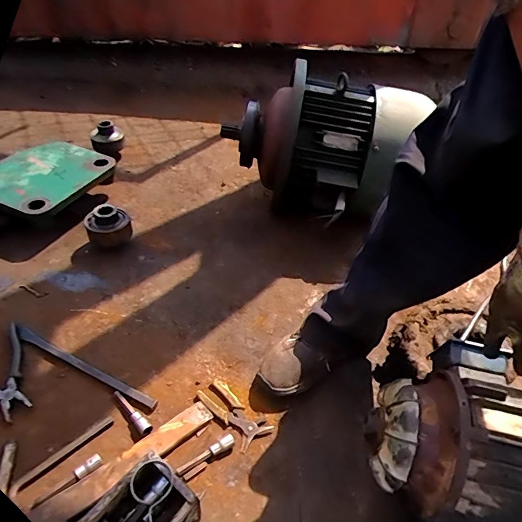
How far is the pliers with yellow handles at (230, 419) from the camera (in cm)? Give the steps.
Endpoints: (214, 379), (262, 437)
Real size ~ 12.9 cm
Size in the image = sqrt((262 - 214)**2 + (437 - 379)**2) = 75 px
Focal length ~ 400 px
Depth = focal length * real size / size in the image = 400 * 12.9 / 75 = 68.8 cm
